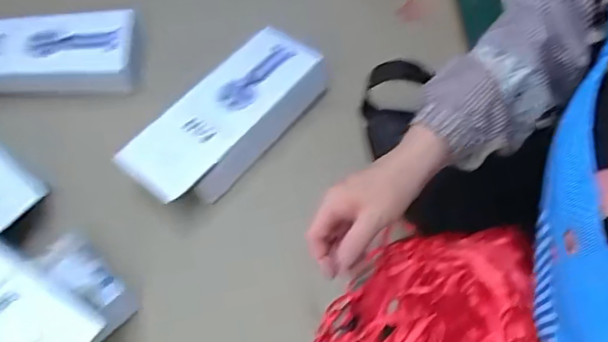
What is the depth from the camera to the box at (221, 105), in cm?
64.8
